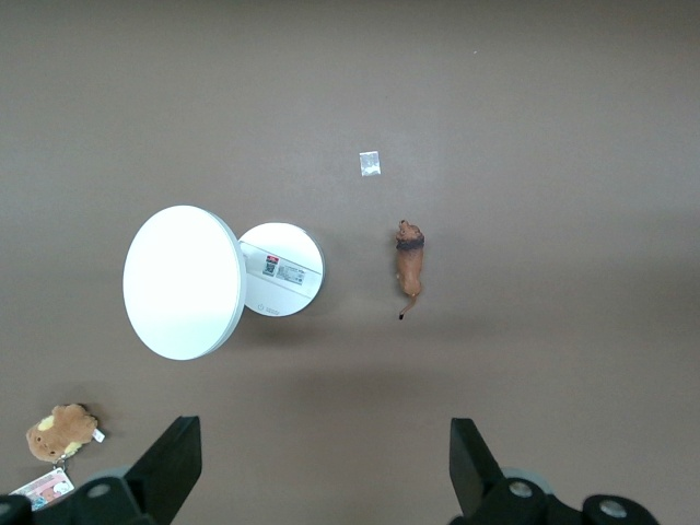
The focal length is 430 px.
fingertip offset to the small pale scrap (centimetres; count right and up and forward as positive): +3.1, +15.4, +39.5
